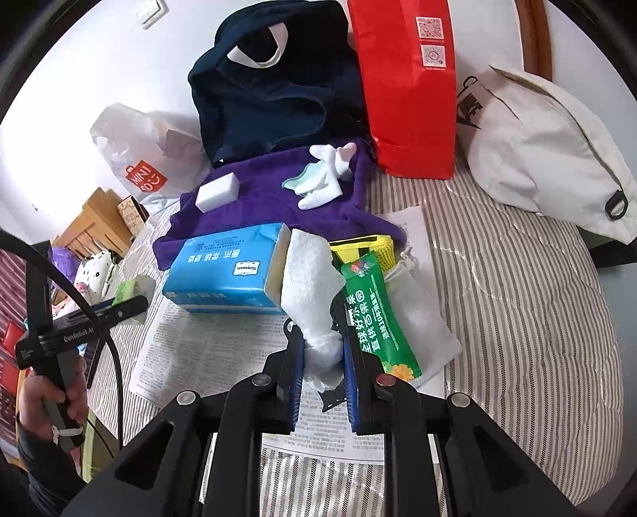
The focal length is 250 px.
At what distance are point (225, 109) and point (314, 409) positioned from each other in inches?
23.01

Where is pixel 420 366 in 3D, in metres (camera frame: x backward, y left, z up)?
(-0.183, -0.081, -0.080)

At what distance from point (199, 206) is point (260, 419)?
0.436 m

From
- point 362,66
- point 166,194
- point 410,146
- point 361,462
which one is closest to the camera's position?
point 361,462

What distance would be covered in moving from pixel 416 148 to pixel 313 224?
17.5 cm

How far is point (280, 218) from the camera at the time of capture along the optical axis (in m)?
0.337

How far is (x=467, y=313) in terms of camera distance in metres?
0.198

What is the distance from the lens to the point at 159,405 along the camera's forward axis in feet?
0.711

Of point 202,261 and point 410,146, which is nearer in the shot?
point 202,261

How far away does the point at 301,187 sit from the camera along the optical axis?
1.108 feet

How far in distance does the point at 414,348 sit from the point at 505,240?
0.568ft

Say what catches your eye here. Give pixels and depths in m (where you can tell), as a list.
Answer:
- green pack [133,286]: 0.204 m
- white paper towel [308,286]: 0.112 m
- beige bag [545,146]
- blue tissue box [227,274]: 0.227 m

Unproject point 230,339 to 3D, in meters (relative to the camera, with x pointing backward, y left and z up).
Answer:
(-0.252, 0.104, -0.076)

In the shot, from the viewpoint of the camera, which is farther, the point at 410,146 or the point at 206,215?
the point at 206,215

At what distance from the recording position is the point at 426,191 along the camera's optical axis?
0.305m

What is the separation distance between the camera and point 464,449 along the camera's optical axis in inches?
1.68

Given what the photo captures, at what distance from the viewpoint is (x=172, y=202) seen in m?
0.522

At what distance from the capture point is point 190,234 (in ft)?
1.296
